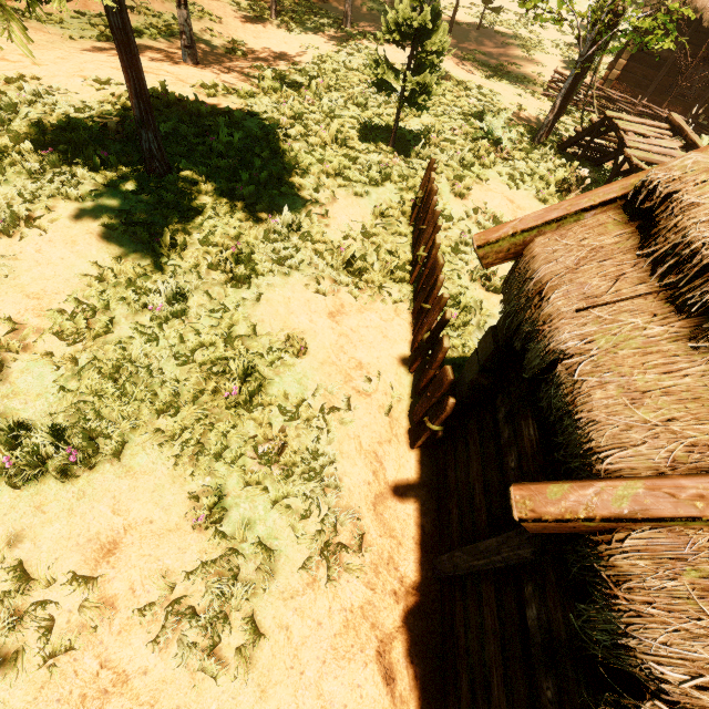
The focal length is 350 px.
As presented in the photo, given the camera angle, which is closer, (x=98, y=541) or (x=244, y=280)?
(x=98, y=541)

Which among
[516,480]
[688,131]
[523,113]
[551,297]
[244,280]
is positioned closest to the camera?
[551,297]

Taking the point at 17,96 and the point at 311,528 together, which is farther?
the point at 17,96

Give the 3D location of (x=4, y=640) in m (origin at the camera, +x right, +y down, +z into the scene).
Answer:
(-2.96, 2.43, 3.00)

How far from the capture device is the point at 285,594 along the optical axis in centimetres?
376

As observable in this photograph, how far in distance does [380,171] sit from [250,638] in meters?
8.81

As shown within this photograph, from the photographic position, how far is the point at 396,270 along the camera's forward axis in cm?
698

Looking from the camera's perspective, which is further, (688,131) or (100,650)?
(688,131)

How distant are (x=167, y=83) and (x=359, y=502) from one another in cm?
1012

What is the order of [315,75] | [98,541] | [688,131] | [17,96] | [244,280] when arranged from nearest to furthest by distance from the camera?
[98,541] → [244,280] → [17,96] → [688,131] → [315,75]

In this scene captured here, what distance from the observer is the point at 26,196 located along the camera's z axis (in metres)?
5.36

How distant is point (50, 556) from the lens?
133 inches

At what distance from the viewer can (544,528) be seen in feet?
5.74

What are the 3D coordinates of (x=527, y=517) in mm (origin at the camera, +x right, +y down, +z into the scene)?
(817, 770, 1670)

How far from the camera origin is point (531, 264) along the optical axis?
107 inches

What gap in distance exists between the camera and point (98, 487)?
3.77 meters

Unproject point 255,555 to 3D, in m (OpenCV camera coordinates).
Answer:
(-1.08, 2.19, 3.87)

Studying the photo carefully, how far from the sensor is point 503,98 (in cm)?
1427

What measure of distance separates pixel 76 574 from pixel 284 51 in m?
17.7

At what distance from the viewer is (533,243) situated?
2.78 m

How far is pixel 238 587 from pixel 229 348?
9.77 feet

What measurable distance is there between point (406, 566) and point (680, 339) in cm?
391

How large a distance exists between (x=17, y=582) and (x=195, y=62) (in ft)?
41.5
